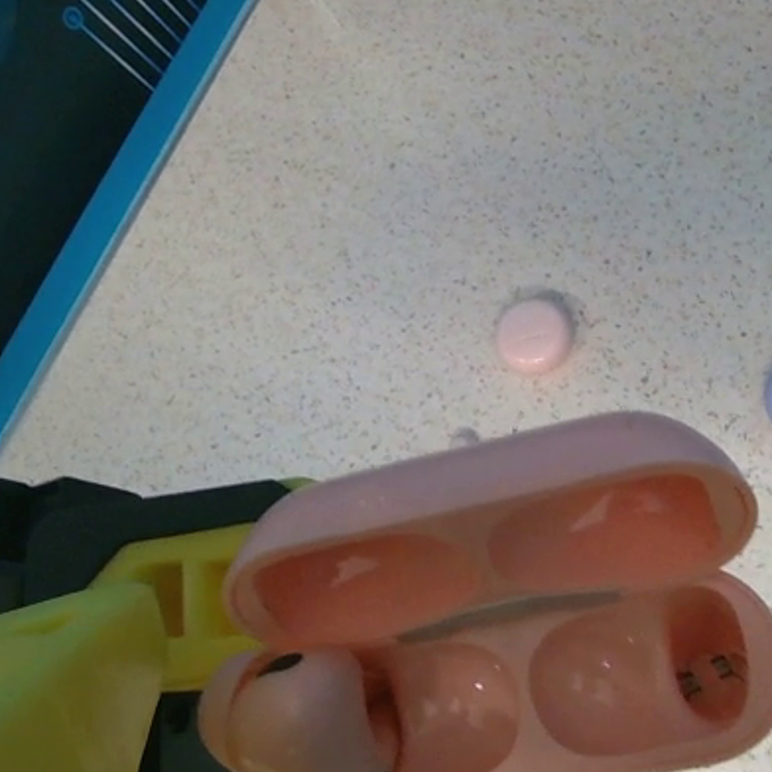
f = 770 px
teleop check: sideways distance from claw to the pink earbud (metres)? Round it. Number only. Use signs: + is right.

-0.02

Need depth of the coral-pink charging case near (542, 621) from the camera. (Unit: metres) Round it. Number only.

0.09

